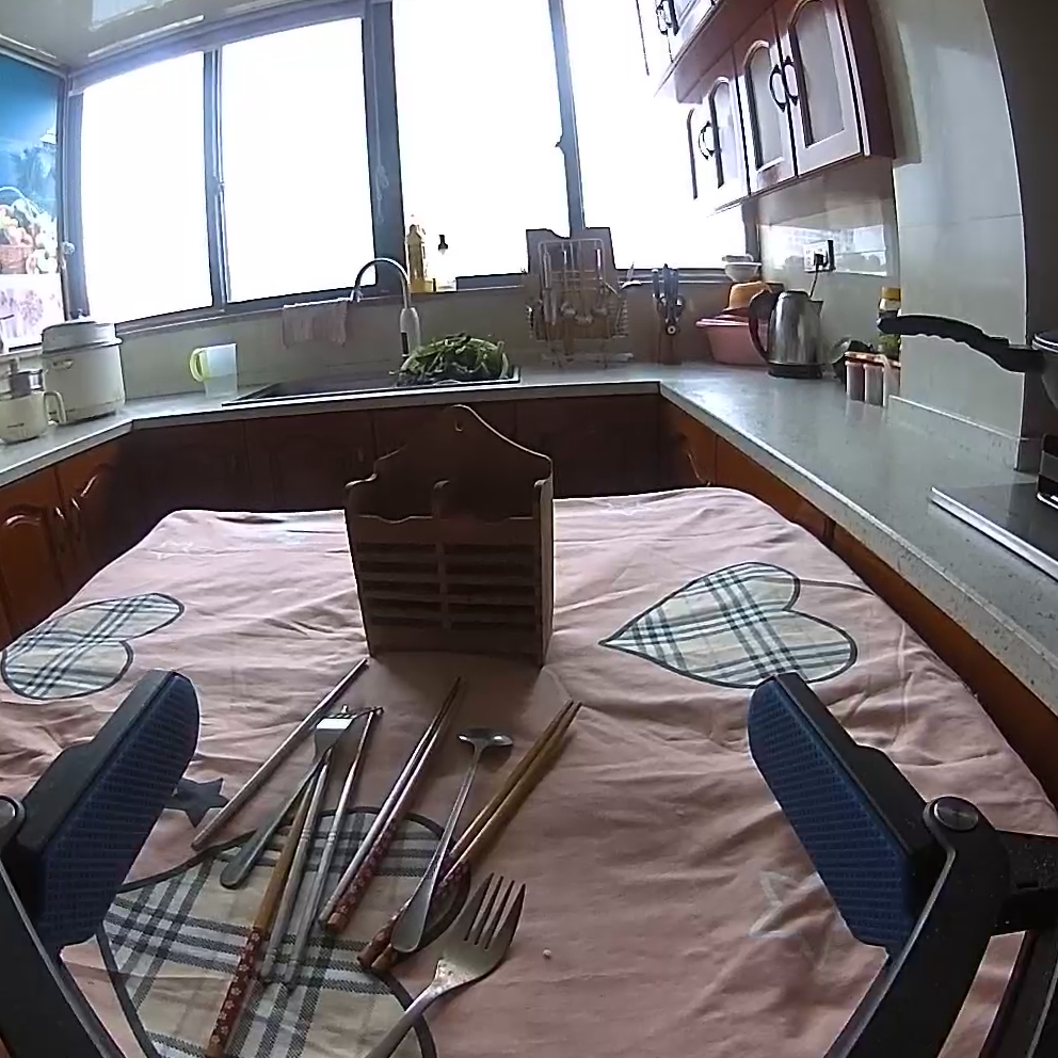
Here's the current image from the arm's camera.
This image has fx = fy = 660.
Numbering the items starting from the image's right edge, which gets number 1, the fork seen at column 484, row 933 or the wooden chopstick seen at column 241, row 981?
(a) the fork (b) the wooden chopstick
a
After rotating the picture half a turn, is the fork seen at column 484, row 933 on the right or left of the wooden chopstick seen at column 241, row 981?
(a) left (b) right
a
